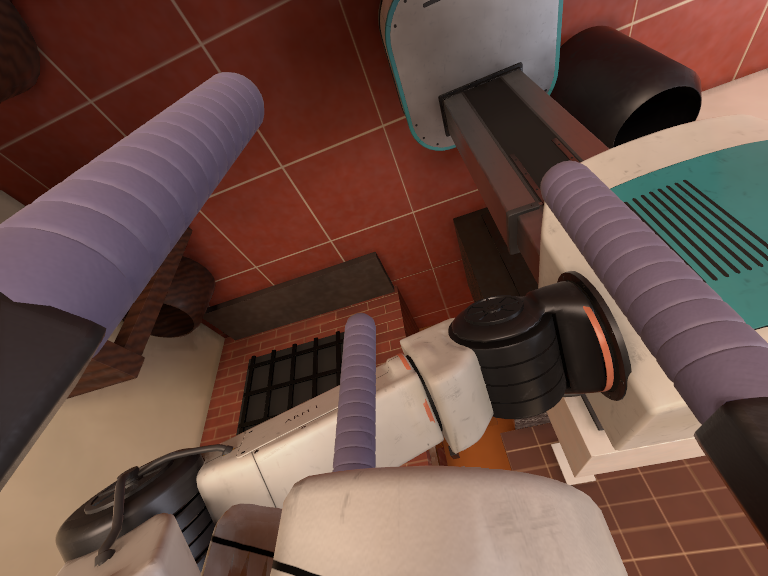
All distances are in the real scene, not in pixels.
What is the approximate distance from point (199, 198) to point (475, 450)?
2242mm

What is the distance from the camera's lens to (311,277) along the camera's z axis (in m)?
1.954

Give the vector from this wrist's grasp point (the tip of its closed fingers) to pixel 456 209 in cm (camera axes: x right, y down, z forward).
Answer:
(38.4, -38.9, 159.4)

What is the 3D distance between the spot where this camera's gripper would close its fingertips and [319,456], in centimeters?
23.2

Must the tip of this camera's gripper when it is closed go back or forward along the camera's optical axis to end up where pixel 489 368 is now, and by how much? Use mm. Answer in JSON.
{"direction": "forward", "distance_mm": 178}

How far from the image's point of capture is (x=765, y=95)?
49.86 inches

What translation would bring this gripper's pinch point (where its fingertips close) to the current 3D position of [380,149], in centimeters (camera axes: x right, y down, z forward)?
(-1.8, -58.1, 129.4)

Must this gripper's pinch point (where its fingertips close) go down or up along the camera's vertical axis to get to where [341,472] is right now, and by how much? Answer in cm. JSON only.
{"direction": "down", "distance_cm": 5.3}

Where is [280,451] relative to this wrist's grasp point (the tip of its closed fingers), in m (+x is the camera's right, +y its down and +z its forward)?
(-0.090, 0.167, 0.135)

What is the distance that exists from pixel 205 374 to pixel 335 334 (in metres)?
0.927

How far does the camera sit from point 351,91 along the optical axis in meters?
1.243

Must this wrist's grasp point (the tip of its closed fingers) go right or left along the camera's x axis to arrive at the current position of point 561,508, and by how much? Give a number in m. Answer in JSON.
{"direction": "right", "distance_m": 0.019}

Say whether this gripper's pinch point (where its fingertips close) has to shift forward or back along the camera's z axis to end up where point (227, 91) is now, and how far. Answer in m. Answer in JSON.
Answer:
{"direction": "back", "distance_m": 0.054}

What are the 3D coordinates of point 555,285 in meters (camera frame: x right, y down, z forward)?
(0.181, -0.003, 0.342)

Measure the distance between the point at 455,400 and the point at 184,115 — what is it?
0.290 m

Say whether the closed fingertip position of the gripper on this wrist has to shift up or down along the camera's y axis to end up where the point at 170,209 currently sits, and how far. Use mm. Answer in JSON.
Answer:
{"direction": "down", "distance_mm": 17}

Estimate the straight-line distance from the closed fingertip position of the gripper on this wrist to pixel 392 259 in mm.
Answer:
1838

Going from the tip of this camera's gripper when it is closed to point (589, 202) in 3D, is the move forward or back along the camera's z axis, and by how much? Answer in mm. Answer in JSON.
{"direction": "back", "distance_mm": 40}

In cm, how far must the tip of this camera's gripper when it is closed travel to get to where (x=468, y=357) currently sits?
21.2

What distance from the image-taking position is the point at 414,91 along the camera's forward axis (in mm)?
1030
